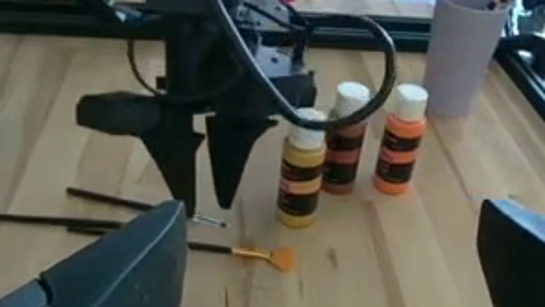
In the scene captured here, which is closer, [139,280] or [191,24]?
[139,280]

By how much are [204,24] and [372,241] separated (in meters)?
0.225

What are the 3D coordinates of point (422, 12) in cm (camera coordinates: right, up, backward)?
(22.0, 20.7, -86.3)

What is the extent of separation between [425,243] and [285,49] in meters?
0.364

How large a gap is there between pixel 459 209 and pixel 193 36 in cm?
29.0

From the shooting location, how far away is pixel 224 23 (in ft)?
1.123

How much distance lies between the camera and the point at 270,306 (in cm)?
43.2

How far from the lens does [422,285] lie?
45.7cm

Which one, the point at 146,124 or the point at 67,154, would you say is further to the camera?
the point at 67,154

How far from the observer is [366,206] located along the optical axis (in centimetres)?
52.9

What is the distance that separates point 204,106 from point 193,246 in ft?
0.395

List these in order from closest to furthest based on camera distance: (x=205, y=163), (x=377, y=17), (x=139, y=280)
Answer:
(x=139, y=280)
(x=205, y=163)
(x=377, y=17)

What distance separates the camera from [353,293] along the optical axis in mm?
447

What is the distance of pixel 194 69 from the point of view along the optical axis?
1.322ft

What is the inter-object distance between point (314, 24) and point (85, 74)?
0.295 m

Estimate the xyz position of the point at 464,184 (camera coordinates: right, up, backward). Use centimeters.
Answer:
(18.3, -2.9, -56.5)

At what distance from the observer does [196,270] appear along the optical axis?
1.485ft

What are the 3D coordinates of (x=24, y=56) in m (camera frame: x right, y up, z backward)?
(-0.286, 0.113, -0.697)

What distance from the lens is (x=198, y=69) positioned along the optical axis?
0.403m

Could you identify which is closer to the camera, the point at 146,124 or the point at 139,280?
the point at 139,280

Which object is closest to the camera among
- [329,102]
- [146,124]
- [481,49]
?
[146,124]

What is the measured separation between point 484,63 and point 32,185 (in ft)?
1.517

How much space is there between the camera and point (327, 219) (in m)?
0.510
